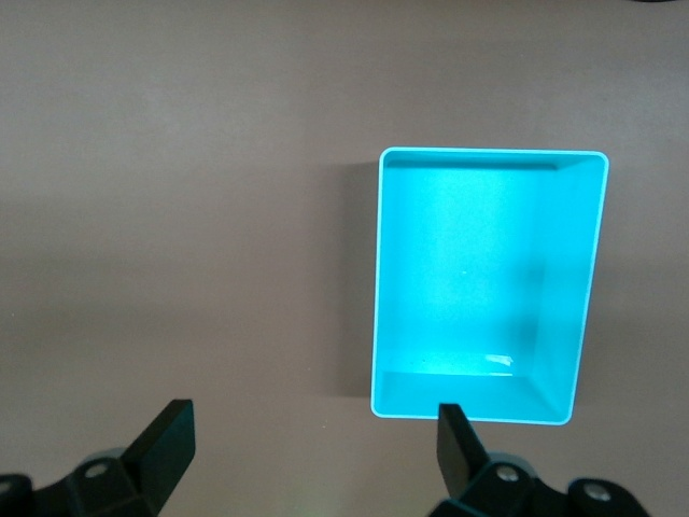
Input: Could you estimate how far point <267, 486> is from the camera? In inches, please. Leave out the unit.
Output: 26.0
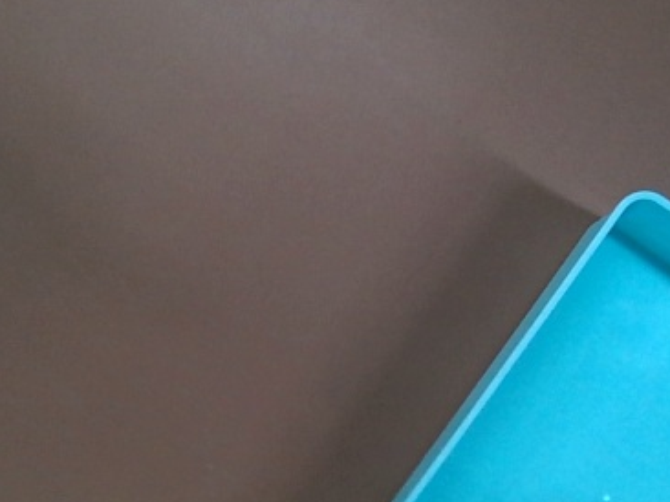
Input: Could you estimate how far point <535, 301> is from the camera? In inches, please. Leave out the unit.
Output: 17.9
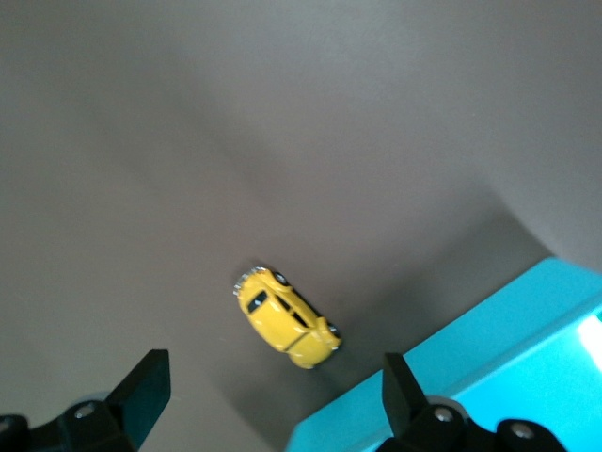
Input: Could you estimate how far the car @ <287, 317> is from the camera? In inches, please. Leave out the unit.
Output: 12.6
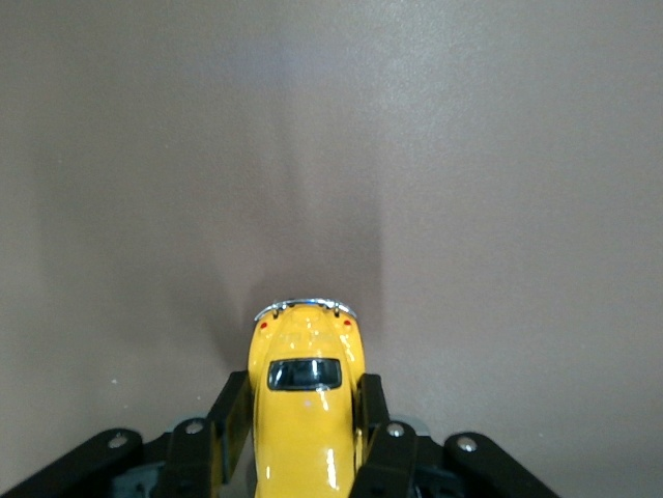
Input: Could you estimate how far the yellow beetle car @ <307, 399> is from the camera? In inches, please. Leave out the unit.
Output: 5.3
